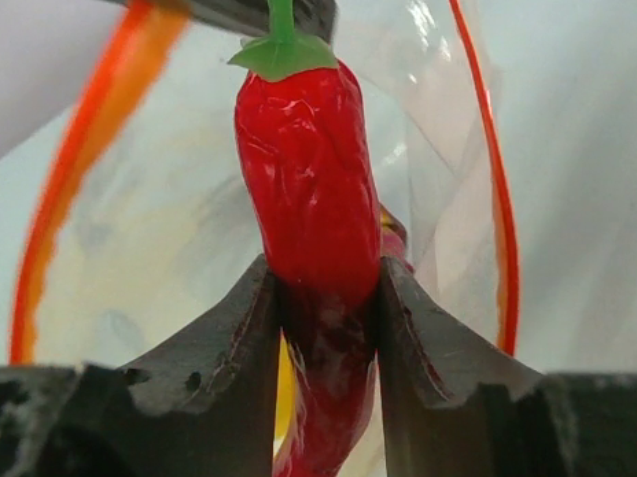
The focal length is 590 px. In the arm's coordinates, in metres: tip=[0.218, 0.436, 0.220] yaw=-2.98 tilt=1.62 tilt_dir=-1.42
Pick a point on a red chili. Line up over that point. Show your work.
Red chili: pixel (309, 180)
Where the gripper would land: (330, 270)
Gap right in the image ≈ 0.005 m (measured parallel to the ground, though from here the point appears left of the landing spot)
Gap up in the image ≈ -0.010 m (measured parallel to the ground, though from here the point appears above the landing spot)
Image right, in the arm's axes = (cos(yaw), sin(yaw)) = (cos(-2.98), sin(-2.98)) = (-0.987, -0.161)
Image up, in the arm's axes = (-sin(yaw), cos(yaw)) = (0.161, -0.987)
Move = gap right × image right + gap up × image up = 0.005 × (-0.987, -0.161) + (-0.010) × (0.161, -0.987) = (-0.007, 0.009) m
Target = tip + move = (0.218, 0.436) + (-0.007, 0.009) = (0.211, 0.445) m
Length of the move = √((-0.007)² + 0.009²) = 0.011 m
Already lined up (within 0.02 m)? 0.011 < 0.02, so yes
